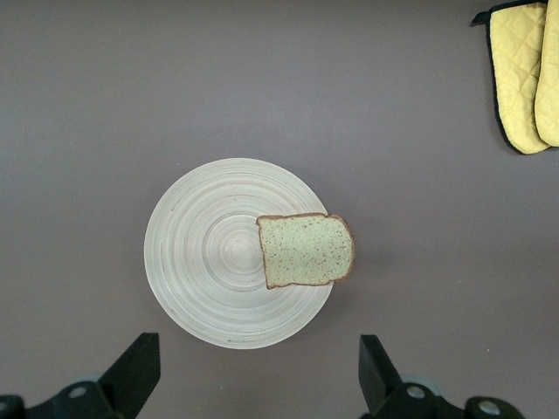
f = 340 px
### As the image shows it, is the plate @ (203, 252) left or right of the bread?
Left.

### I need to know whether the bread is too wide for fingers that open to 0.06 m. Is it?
Yes.

